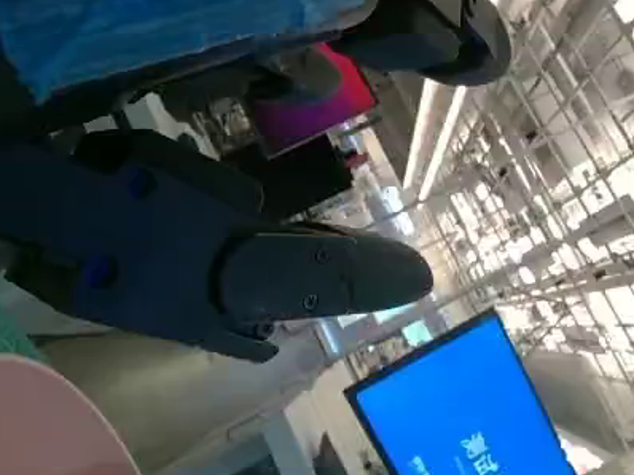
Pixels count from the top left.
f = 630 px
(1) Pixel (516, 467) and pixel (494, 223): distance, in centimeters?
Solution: That's roughly 433 cm.
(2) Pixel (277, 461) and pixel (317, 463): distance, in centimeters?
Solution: That's roughly 8 cm.
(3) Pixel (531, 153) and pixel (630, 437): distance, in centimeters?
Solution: That's roughly 236 cm.
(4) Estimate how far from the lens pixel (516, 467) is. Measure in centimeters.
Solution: Approximately 122 cm.
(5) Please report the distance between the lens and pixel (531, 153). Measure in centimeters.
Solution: The depth is 484 cm.
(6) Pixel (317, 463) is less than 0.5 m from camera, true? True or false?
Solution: false
